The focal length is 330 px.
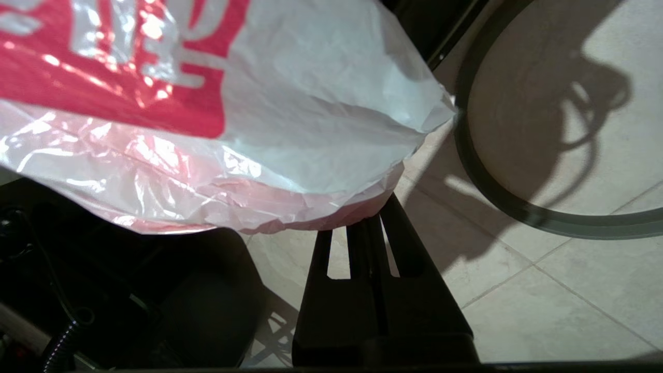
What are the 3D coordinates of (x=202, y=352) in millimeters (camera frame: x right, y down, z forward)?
(-174, 229, 459)

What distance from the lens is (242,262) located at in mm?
586

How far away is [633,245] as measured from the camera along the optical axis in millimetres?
331

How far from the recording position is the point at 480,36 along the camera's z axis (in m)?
0.292

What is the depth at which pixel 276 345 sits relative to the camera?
0.701 meters

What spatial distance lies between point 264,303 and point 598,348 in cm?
50.7

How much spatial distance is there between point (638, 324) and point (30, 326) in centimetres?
64.6

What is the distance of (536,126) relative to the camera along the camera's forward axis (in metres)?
0.311

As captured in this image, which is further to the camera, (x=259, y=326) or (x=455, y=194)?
(x=259, y=326)

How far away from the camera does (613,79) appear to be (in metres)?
0.272

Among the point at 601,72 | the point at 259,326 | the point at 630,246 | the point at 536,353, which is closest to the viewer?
the point at 601,72

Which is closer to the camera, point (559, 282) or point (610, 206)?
point (610, 206)

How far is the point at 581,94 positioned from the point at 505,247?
0.181m

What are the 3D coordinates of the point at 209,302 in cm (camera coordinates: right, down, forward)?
(-18.6, 18.0, 51.6)

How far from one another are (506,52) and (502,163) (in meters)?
0.108

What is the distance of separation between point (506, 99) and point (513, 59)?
3.6 centimetres

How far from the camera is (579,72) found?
27.8 centimetres

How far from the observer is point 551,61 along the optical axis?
282mm

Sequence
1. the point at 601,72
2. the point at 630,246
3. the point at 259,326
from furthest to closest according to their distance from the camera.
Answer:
the point at 259,326
the point at 630,246
the point at 601,72

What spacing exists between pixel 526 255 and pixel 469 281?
0.260 feet

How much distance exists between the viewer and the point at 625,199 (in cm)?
31.2

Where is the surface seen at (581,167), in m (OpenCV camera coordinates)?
(0.238, -0.018, 0.313)

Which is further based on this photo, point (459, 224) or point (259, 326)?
point (259, 326)
